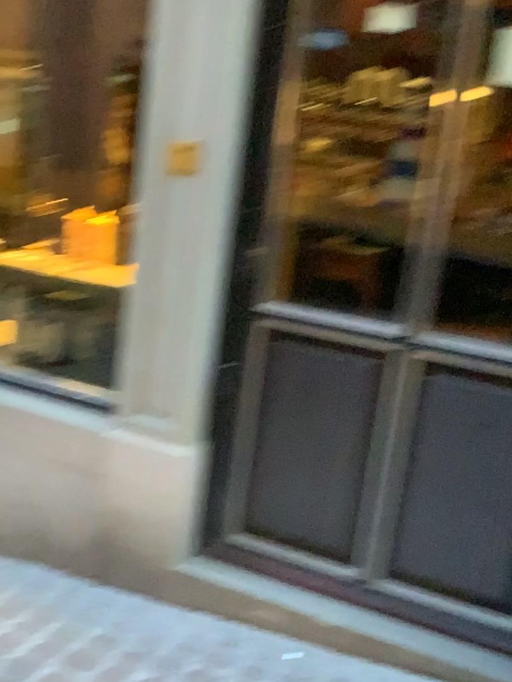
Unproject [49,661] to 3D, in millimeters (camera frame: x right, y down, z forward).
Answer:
(-515, 799, 2487)

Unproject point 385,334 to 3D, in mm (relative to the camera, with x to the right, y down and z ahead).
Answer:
(328, -15, 2637)

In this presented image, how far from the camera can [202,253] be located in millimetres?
2720

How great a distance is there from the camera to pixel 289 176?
8.82ft

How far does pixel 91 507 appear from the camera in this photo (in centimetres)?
296

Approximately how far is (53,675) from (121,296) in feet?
3.57

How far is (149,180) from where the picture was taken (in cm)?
276

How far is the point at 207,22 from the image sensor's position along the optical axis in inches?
104

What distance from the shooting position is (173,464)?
9.24 ft

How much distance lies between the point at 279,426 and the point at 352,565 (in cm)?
42

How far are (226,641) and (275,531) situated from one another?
0.34 m

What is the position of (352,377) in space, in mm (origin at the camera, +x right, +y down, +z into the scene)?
(250, 98, 2702)

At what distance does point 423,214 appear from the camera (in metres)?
2.56

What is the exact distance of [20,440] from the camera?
3048 millimetres

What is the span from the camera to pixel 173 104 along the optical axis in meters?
2.70
